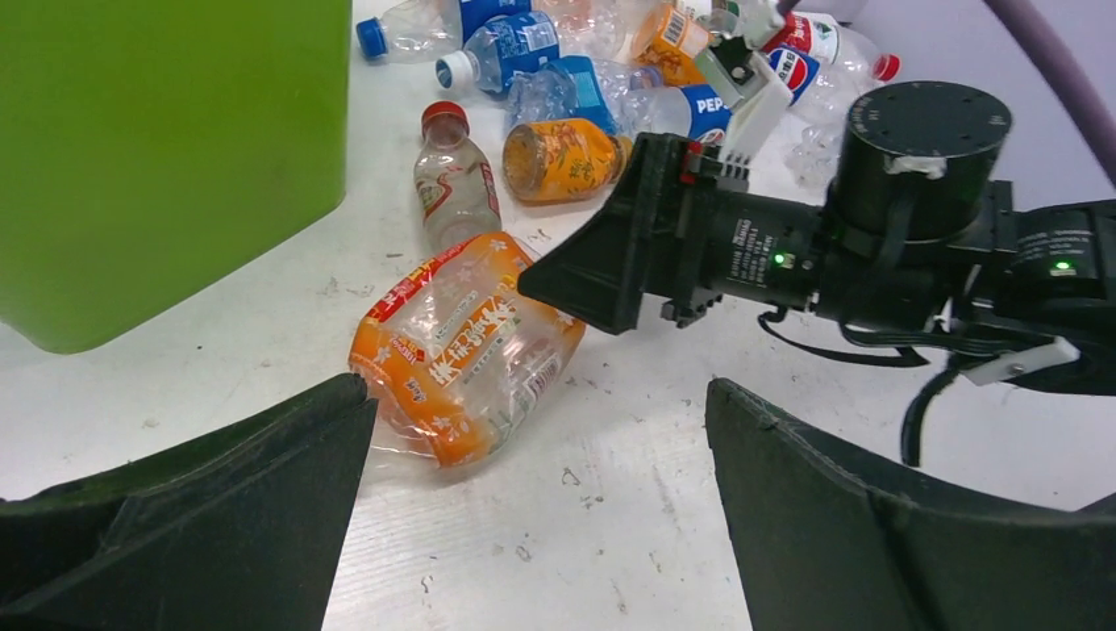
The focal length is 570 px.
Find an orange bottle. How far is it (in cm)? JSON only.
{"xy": [563, 158], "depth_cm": 46.5}
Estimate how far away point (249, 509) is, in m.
0.091
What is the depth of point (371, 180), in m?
0.471
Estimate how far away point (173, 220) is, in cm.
32.4
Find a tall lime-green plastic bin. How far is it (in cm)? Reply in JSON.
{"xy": [173, 97], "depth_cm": 26.8}
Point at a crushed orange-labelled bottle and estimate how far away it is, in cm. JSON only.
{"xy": [462, 347], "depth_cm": 36.6}
